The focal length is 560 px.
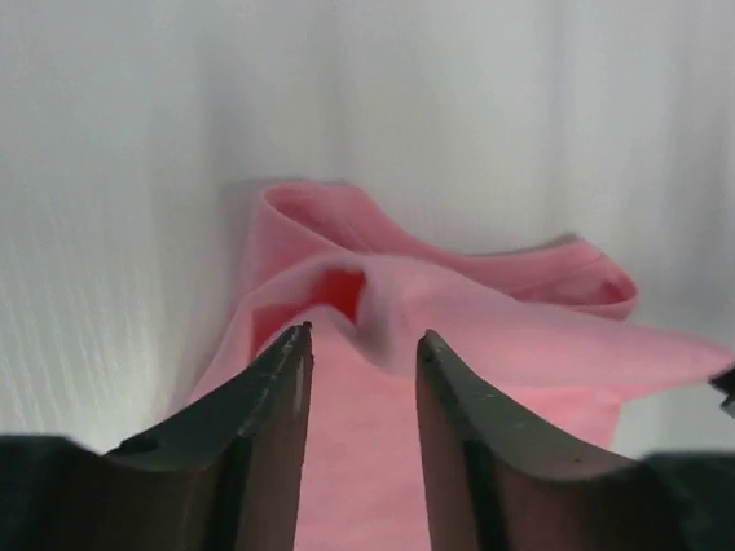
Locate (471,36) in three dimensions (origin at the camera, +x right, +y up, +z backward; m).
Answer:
(0.046, 0.105, -0.244)

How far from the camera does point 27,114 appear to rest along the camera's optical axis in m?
0.170

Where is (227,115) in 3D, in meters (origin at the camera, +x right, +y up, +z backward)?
(-0.051, 0.057, -0.199)

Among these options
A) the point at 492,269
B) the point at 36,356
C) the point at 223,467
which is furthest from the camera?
the point at 492,269

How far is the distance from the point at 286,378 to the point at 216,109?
12.4cm

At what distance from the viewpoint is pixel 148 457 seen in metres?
0.066

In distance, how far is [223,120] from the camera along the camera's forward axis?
0.199 metres

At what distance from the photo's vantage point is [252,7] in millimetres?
197

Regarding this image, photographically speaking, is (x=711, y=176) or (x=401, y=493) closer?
(x=401, y=493)

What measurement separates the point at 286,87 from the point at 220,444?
0.163 meters

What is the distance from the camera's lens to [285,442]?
108mm

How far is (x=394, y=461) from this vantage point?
0.837 feet

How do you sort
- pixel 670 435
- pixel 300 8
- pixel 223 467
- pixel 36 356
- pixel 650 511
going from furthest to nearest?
1. pixel 670 435
2. pixel 300 8
3. pixel 36 356
4. pixel 223 467
5. pixel 650 511

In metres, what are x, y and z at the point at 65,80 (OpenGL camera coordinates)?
(-0.096, 0.062, -0.173)

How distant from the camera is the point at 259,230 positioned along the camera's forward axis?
0.209 metres

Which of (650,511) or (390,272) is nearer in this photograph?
(650,511)

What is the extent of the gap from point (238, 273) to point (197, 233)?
0.022 meters

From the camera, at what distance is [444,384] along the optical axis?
0.339 feet

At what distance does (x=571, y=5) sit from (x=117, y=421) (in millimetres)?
272

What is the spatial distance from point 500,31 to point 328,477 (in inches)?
8.31

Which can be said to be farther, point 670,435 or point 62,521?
point 670,435

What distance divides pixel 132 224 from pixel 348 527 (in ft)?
0.525

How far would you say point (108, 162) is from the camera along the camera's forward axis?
0.183 m
